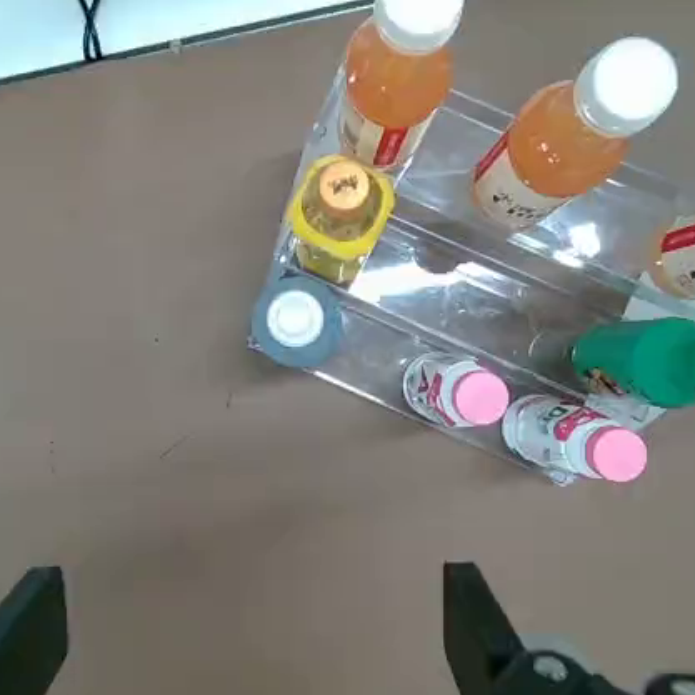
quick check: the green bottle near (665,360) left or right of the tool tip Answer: right
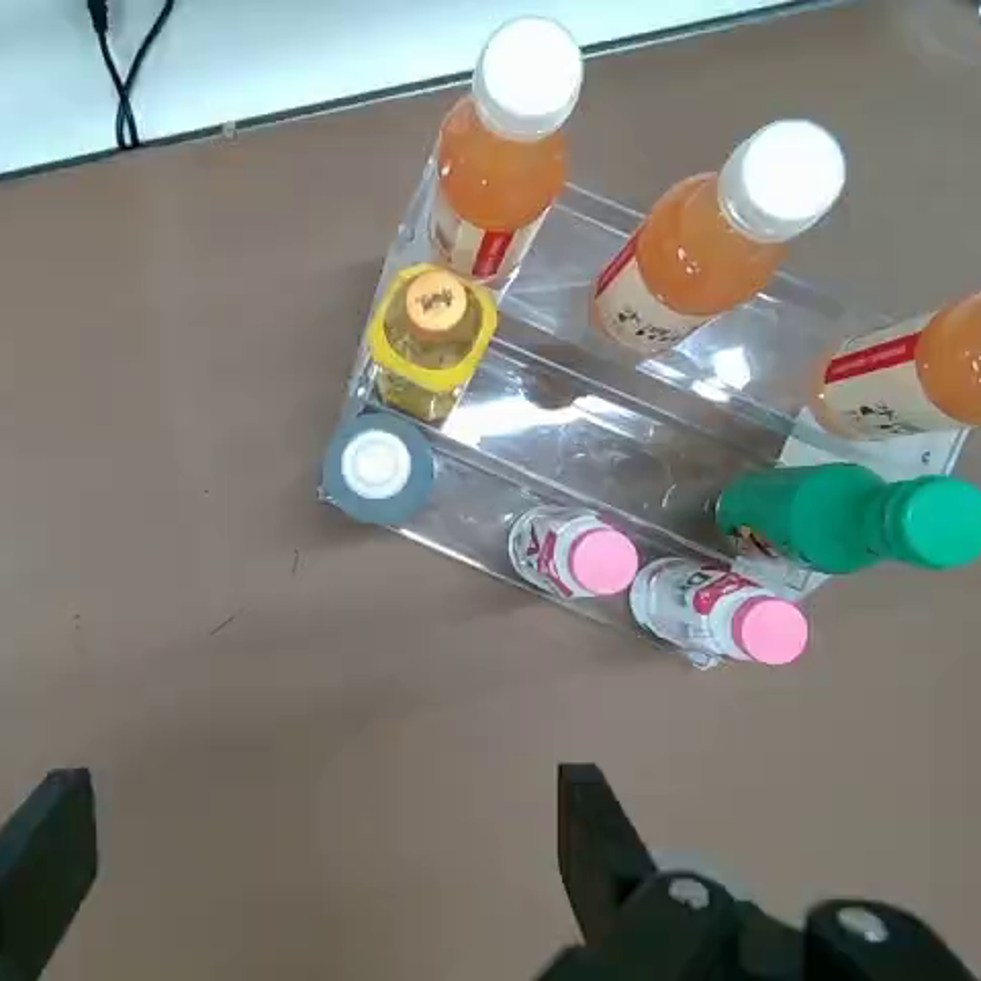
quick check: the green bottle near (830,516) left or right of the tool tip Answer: right
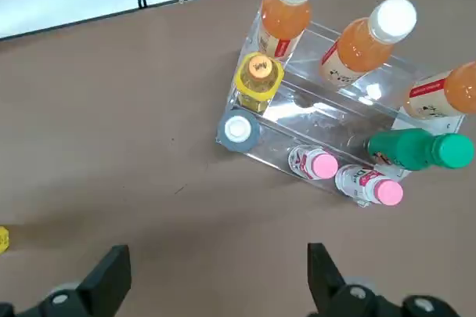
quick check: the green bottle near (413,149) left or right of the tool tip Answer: right
